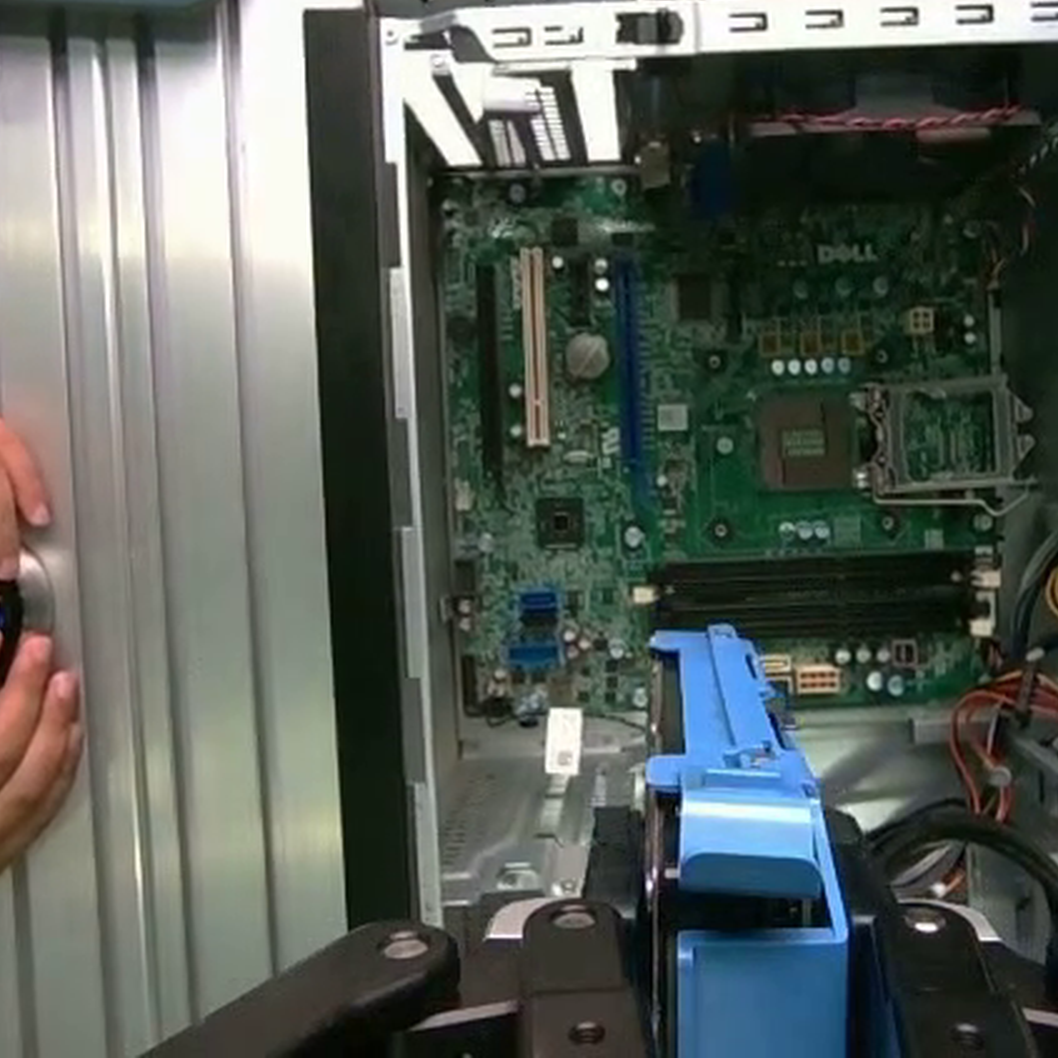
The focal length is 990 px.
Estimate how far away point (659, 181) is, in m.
0.417
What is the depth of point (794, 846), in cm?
11.8
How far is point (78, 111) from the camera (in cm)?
45.5
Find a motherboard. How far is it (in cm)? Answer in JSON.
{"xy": [741, 418], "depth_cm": 44.3}
